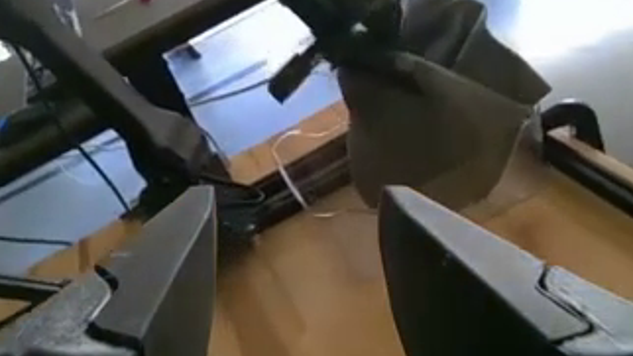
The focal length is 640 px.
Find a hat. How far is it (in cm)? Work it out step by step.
Location: (433, 111)
Edge pixels: (356, 191), (499, 39)
Size in pixels = √((499 − 356)² + (191 − 39)²) = 209 px
Actual size ≈ 20.8 cm
Distance = focal length × actual size / size in pixels = 640 × 20.8 / 209 = 63.7 cm
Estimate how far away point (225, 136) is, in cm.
279.3
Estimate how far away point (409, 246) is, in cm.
9.0
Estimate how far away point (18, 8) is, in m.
0.629
